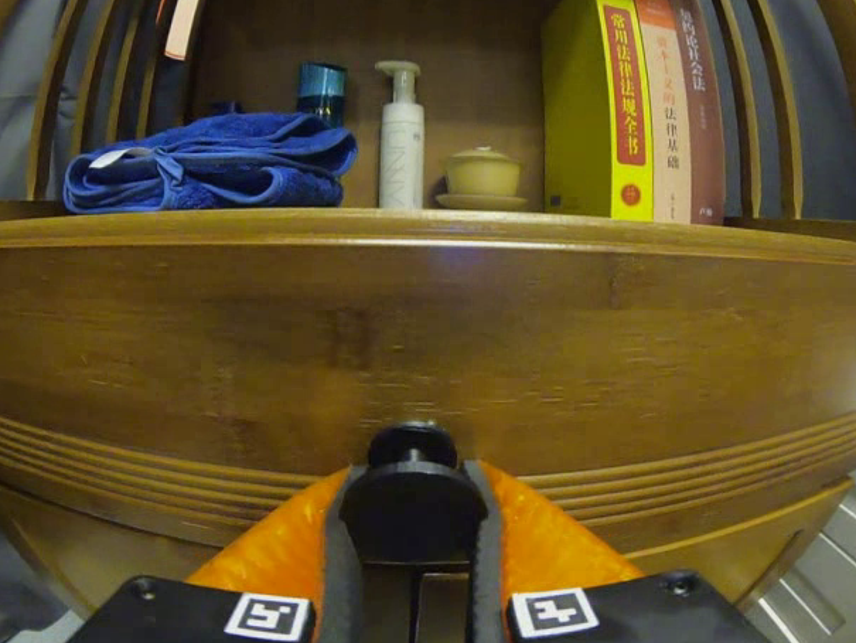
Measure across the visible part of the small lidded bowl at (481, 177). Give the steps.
Actual span ≈ 7.9 cm
Edges: (444, 178), (521, 178)
Apparent span = 521 − 444 = 77 px
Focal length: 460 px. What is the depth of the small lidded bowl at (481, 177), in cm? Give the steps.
Distance from the camera = focal length × actual span ÷ apparent span = 460 × 7.9 ÷ 77 = 47.2 cm
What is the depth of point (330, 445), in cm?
14.7
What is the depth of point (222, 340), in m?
0.14
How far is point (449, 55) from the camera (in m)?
0.52
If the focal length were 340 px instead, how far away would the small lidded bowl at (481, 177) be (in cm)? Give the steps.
Distance from the camera = focal length × actual span ÷ apparent span = 340 × 7.9 ÷ 77 = 34.9 cm
